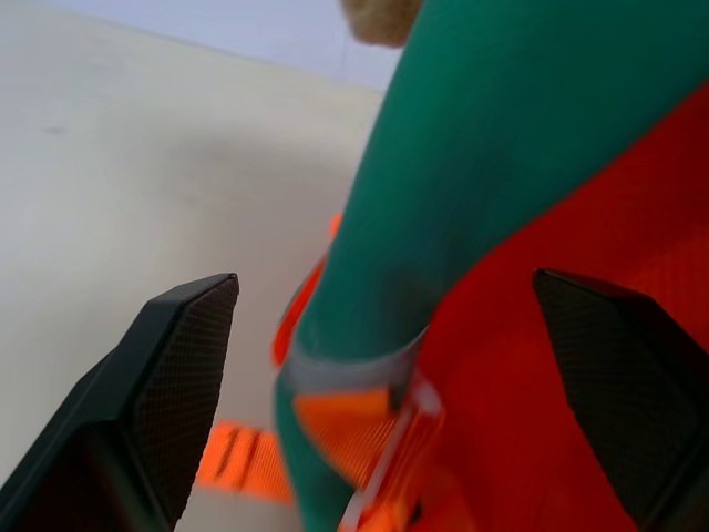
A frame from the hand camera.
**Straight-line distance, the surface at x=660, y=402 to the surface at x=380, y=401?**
Approx. 6 cm.

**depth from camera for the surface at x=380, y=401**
Approx. 10 cm.

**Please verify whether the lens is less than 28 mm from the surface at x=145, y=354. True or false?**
False.

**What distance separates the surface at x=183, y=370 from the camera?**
Approx. 7 cm.

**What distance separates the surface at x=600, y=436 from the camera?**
Approx. 8 cm.

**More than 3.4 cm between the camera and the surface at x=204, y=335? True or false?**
True.

